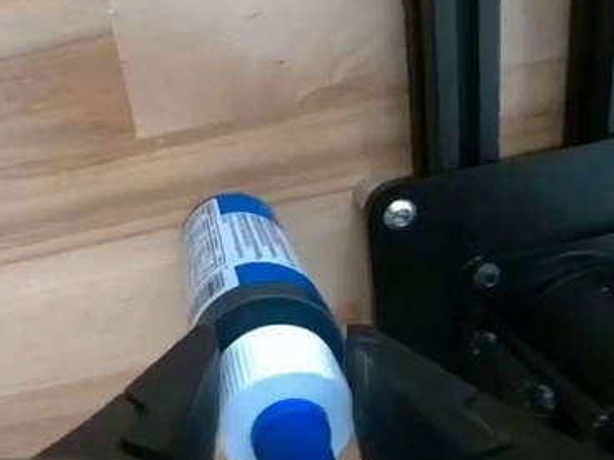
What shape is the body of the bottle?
Roughly cylindrical.
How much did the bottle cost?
The photo can't tell that.
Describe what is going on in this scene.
A small bottle with a blue and white label, a white cap and a blue tip is between the dark jaws of a gripper, above a light wooden surface. On the right is a piece of black equipment with metal screws and dark rails.
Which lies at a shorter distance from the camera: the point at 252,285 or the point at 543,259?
The point at 252,285
